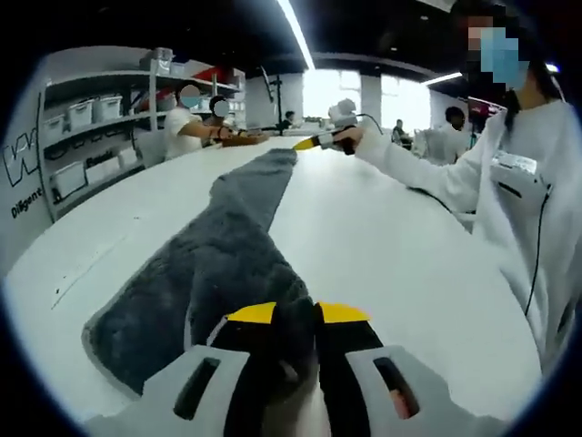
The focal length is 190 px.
(1) Depth-wise, which is further back, the surface at <151, 103> or the surface at <228, 297>?
Solution: the surface at <151, 103>
(2) Roughly how far is the surface at <151, 103> from the surface at <363, 71> in the actual scene?
Solution: 5.35 meters
(3) the depth at the surface at <425, 110>?
Solution: 4.11 meters
(4) How far is the surface at <309, 153> beyond the surface at <437, 211> as seen from the camera?
Solution: 0.49 meters
(5) From the camera, how far is the surface at <363, 71>?
Solution: 4.11 meters
(6) Estimate the distance between the camera and the surface at <299, 100>.
Solution: 4.99 meters
(7) Estimate the true distance between the surface at <299, 100> and the surface at <309, 153>.
Solution: 5.32 meters
(8) Distance of the surface at <228, 297> relative to the surface at <437, 211>?
Solution: 0.36 meters
